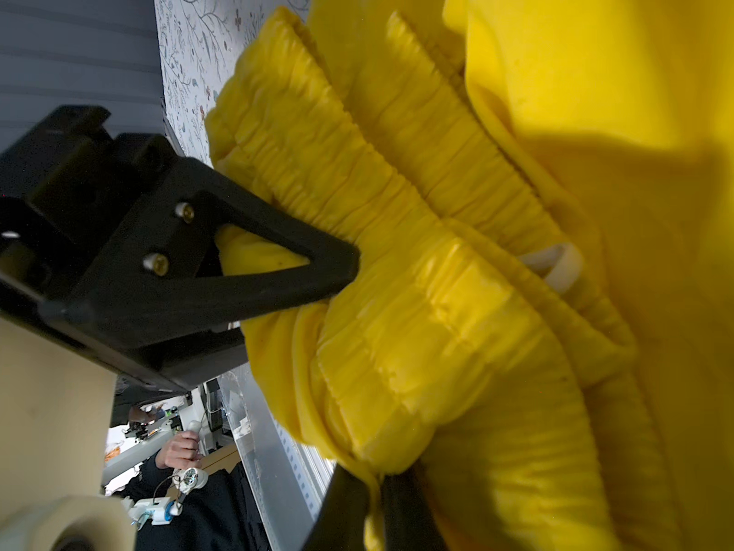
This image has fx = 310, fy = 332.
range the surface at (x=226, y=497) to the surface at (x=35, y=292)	112.2 cm
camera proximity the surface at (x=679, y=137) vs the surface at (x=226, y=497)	the surface at (x=679, y=137)
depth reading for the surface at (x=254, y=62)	10.7 cm
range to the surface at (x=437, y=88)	8.9 cm
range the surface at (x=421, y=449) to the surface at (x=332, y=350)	3.3 cm
